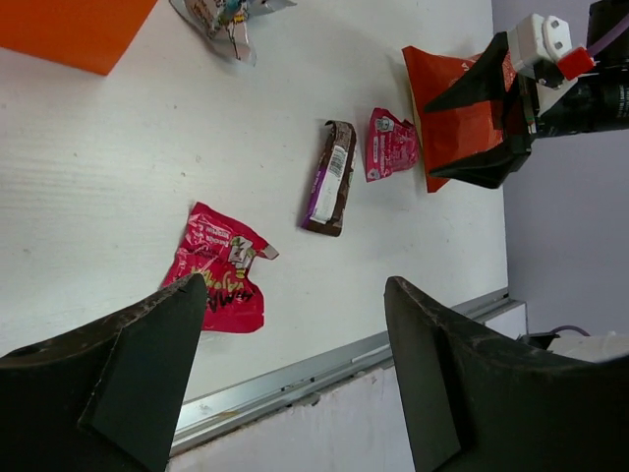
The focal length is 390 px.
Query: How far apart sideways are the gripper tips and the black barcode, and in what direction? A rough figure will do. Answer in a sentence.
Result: Laterally, the black barcode lies away from the gripper tips by 36 millimeters right.
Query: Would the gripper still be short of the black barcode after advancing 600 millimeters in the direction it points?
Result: Nope
